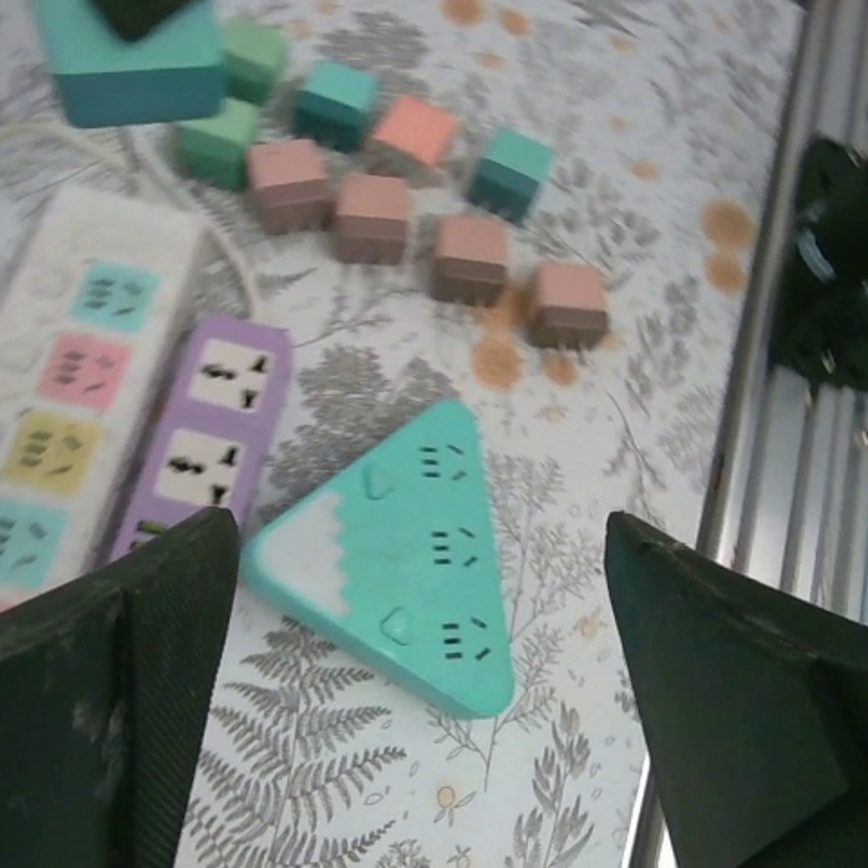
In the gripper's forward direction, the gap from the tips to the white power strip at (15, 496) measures 9.4 centimetres.
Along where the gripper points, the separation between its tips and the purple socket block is 13.2 centimetres.
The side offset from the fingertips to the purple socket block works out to 9.7 centimetres to the left.
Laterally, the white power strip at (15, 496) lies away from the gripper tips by 17.6 centimetres to the left.
